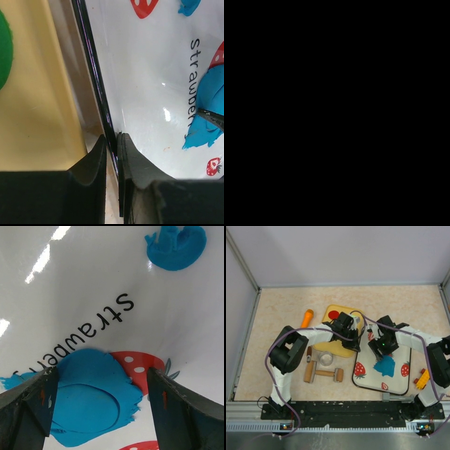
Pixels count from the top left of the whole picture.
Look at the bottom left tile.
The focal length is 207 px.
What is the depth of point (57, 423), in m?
0.184
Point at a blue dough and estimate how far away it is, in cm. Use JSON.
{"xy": [95, 395], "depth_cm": 16.0}
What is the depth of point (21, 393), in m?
0.092
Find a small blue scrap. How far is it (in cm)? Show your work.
Position in the image: (176, 244)
Endpoints: (146, 248), (204, 248)
Apparent span = 204 − 146 = 58 px
Actual span ≈ 2.9 cm
Depth = focal length × actual span / apparent span = 207 × 2.9 / 58 = 10.3 cm
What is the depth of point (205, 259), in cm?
10.5
